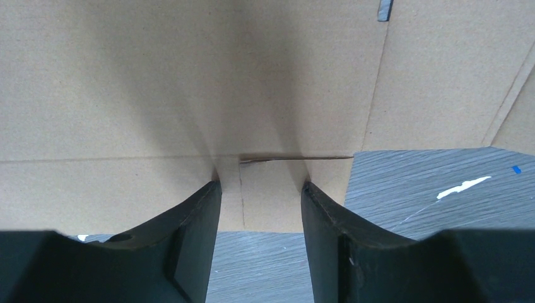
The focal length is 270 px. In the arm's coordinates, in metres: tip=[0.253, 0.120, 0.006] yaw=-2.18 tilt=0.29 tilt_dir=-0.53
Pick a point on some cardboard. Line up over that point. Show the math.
Cardboard: at (177, 91)
Spot straight below the gripper: (258, 187)
Gap right in the picture ≈ -0.034 m
Gap up in the picture ≈ 0.056 m
Picture right, in the arm's axes = (cos(yaw), sin(yaw)) = (cos(-2.18), sin(-2.18)) = (-0.572, -0.820)
Picture up, in the arm's axes = (-sin(yaw), cos(yaw)) = (0.820, -0.572)
Move = gap right × picture right + gap up × picture up = -0.034 × (-0.572, -0.820) + 0.056 × (0.820, -0.572) = (0.065, -0.004) m
New position = tip + move = (0.253, 0.120) + (0.065, -0.004) = (0.318, 0.116) m
Distance to move = √(0.065² + (-0.004)²) = 0.065 m
Lined up before moving (within 0.02 m)? 0.065 ≥ 0.02, so no
